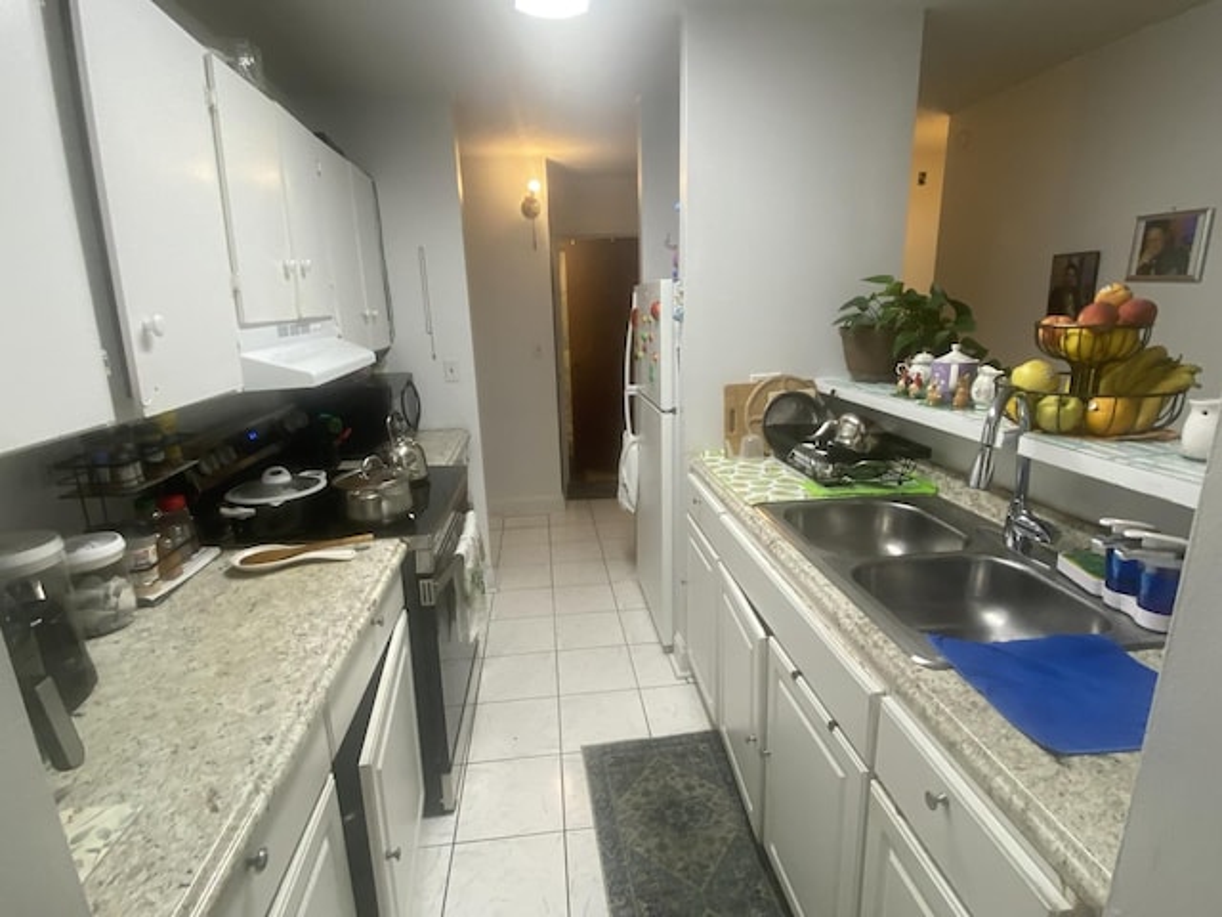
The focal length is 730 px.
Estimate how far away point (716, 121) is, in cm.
206.2
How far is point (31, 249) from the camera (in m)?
0.885
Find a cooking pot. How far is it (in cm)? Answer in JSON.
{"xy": [273, 503], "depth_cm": 159.6}
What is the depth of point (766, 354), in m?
2.240
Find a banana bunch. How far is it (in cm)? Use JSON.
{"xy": [1148, 375], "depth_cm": 124.8}
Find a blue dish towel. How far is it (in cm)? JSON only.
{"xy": [1060, 688], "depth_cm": 95.5}
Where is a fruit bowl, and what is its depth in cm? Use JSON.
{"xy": [1102, 413], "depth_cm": 124.5}
